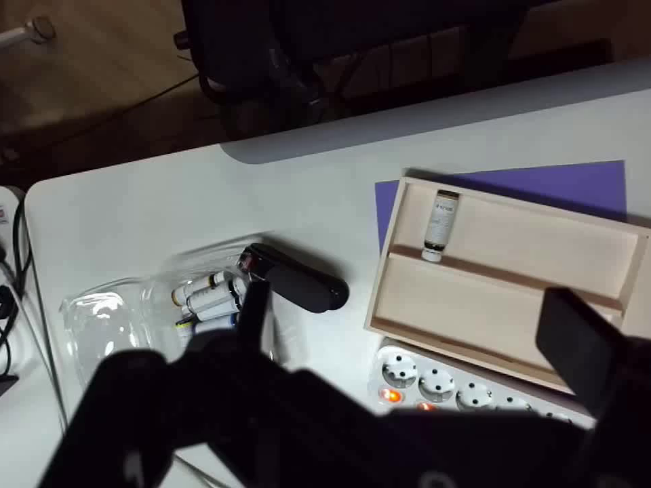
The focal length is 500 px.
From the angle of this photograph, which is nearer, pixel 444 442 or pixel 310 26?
pixel 444 442

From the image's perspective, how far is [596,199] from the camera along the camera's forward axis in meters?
0.527

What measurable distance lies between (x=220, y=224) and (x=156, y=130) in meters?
1.022

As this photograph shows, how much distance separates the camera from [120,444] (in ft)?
0.273

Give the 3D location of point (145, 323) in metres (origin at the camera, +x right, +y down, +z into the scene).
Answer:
(-0.241, 0.107, 0.660)

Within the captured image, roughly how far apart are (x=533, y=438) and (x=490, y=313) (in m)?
0.488

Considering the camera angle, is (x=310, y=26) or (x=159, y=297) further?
(x=310, y=26)

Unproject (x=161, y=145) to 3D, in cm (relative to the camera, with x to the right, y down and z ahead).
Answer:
(-50.2, -30.3, 151.8)

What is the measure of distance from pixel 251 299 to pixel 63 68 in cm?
174.0

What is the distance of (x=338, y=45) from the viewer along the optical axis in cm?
82.3

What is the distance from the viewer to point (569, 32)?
121.9 cm

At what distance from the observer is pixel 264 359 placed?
11.2cm

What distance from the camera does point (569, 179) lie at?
532 millimetres

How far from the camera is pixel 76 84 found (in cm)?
156.3

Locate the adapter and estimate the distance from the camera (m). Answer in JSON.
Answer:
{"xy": [418, 371], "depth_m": 0.552}

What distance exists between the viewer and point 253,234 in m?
0.619

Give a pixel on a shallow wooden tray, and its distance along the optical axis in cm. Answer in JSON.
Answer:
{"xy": [488, 274], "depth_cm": 54.7}

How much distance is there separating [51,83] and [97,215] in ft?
3.877

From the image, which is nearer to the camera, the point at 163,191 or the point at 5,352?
the point at 163,191
